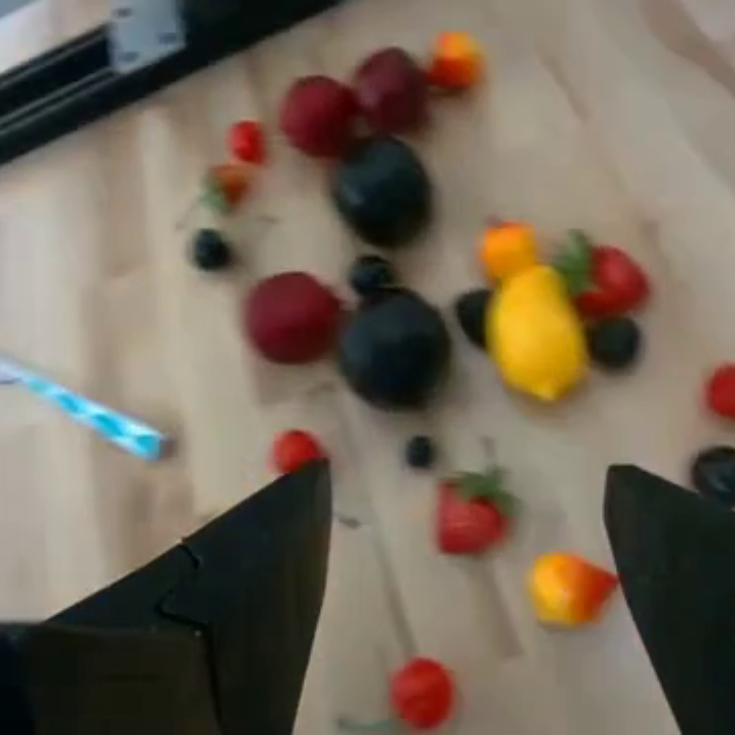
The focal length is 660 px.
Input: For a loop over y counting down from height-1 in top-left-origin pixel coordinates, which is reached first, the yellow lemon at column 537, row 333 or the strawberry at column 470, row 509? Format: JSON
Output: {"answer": "the strawberry"}
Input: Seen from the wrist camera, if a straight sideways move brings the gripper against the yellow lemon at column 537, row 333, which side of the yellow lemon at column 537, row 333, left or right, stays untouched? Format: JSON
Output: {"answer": "right"}
